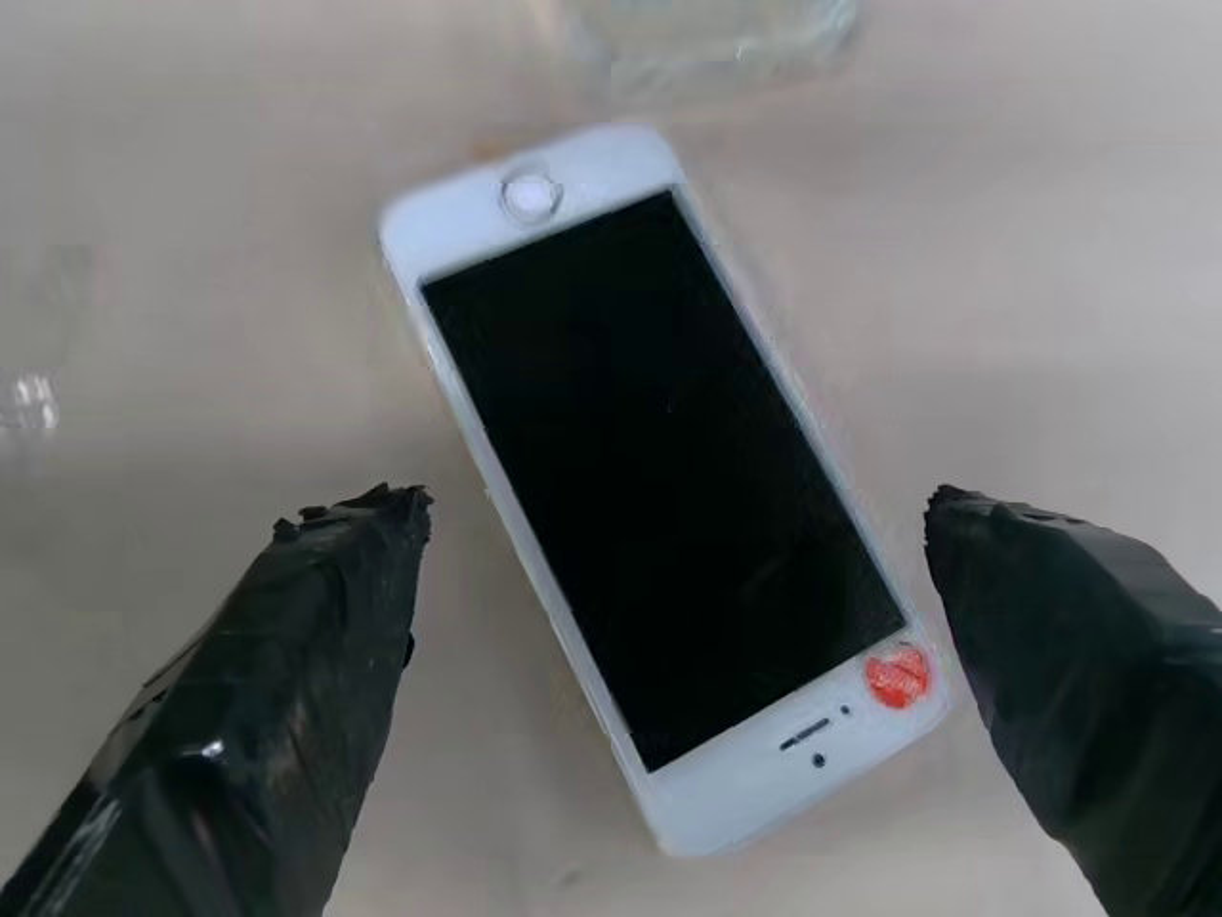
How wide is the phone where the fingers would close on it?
5.4 cm.
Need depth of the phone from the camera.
12.0 cm.
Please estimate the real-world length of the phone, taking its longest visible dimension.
11.8 cm.
